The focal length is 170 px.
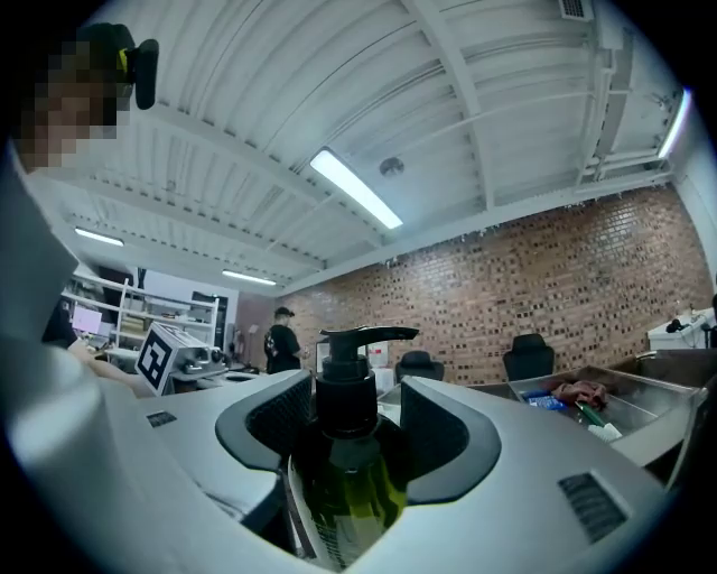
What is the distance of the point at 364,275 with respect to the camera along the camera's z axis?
436.5 centimetres

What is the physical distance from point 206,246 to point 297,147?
463.2 centimetres

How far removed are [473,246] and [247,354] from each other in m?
8.860

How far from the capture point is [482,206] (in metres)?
2.650

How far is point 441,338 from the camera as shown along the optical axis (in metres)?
2.721

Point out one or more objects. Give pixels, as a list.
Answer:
- person (281, 338)
- green pump bottle (342, 483)

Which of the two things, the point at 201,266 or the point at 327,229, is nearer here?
the point at 327,229

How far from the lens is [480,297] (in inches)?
95.86

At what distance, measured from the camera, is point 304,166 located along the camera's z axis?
92.01 inches

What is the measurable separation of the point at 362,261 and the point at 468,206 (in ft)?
9.272

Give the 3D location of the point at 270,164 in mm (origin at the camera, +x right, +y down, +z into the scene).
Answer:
(-1129, -1823, 2053)

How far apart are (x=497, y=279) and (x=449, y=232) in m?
1.302

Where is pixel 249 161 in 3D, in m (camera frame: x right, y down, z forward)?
(-1.362, -1.753, 1.847)

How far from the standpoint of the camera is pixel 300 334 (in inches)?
229.44

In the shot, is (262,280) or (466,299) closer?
(466,299)

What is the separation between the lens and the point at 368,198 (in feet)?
6.997

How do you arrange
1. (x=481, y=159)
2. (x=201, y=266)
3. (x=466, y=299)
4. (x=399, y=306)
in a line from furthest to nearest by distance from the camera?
(x=201, y=266) → (x=399, y=306) → (x=466, y=299) → (x=481, y=159)

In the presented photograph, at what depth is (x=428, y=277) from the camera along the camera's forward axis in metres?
3.165
